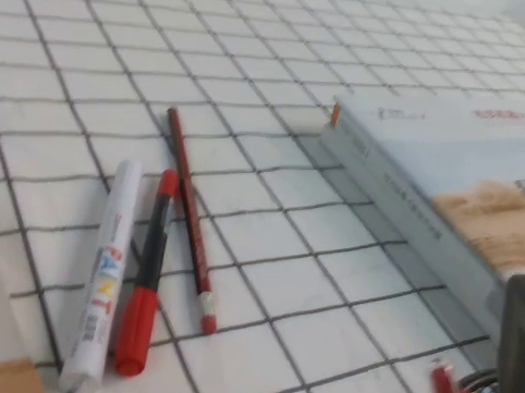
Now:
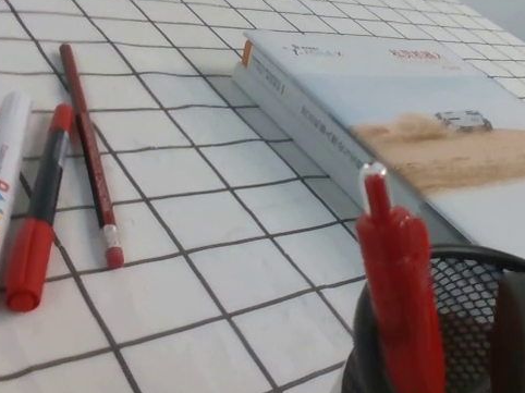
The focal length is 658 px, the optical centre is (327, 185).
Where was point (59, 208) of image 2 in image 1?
[162, 273]
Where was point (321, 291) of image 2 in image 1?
[394, 364]
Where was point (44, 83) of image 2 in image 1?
[153, 146]
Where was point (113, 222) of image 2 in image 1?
[209, 289]
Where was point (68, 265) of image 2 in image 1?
[169, 330]
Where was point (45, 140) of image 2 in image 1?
[153, 205]
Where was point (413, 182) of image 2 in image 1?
[490, 258]
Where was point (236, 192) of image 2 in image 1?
[319, 257]
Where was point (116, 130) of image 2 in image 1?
[213, 193]
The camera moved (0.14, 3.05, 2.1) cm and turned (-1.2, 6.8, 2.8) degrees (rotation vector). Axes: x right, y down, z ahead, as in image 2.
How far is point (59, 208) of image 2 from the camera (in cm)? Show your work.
In image 1: (162, 273)
Lens distortion: small
With the camera's turn undone = (162, 273) rotated by (1.2, -6.8, -2.8) degrees = (81, 272)
Parallax in y = 272 - 208 = 64 px
Pixels from centre = 272 - 185 = 87 px
Depth = (focal length * move down - pixels from centre * move ahead) / parallax = (658 * 3.05 - 87 * 2.1) / 64 = (2006.9 - 182.7) / 64 = 1824.2 / 64 = 28.5 cm
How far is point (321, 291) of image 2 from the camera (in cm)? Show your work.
In image 1: (394, 364)
Lens distortion: small
With the camera's turn undone = (394, 364) rotated by (1.2, -6.8, -2.8) degrees = (324, 347)
Parallax in y = 347 - 291 = 56 px
Pixels from centre = 347 - 185 = 162 px
Depth = (focal length * move down - pixels from centre * move ahead) / parallax = (658 * 3.05 - 162 * 2.1) / 56 = (2006.9 - 340.2) / 56 = 1666.7 / 56 = 29.8 cm
